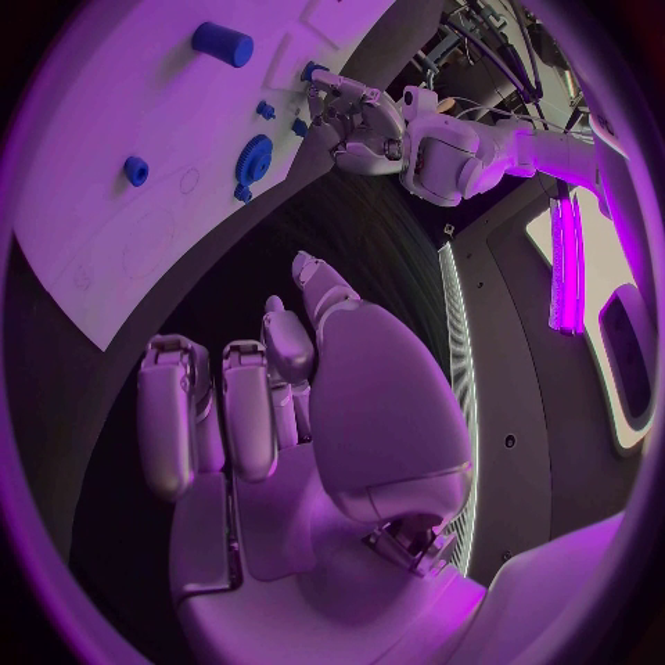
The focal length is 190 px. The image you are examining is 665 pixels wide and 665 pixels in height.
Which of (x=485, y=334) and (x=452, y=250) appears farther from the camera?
(x=452, y=250)

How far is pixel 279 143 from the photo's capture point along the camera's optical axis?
0.744 feet

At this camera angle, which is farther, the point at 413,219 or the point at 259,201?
the point at 413,219

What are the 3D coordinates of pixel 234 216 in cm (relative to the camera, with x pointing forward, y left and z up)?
(28.1, 16.4, 16.3)

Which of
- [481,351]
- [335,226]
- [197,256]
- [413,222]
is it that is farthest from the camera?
[413,222]

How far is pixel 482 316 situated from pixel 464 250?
3.844ft

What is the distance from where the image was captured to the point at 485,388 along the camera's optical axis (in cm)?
120.8

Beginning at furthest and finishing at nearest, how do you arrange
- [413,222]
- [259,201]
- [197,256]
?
[413,222] > [259,201] > [197,256]

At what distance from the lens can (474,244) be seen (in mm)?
2090

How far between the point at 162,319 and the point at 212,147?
218mm

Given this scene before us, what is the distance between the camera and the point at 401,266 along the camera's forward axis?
4.837ft

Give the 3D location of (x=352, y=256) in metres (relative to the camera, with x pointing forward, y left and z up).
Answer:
(1.042, -0.145, 0.349)

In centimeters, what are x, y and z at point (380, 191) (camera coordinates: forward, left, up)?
(185.1, -60.2, 128.3)

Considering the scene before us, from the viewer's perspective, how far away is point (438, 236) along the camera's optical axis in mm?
2528

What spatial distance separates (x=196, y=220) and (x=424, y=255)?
248.3cm

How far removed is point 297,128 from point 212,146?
0.158 m

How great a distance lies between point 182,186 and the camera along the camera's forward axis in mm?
122

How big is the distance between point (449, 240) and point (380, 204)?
5.521ft

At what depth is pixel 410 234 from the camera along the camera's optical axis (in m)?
2.018

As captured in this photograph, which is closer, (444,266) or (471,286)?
(471,286)

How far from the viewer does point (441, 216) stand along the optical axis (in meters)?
2.389

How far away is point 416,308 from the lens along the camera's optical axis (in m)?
1.424

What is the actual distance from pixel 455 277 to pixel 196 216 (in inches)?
109.63
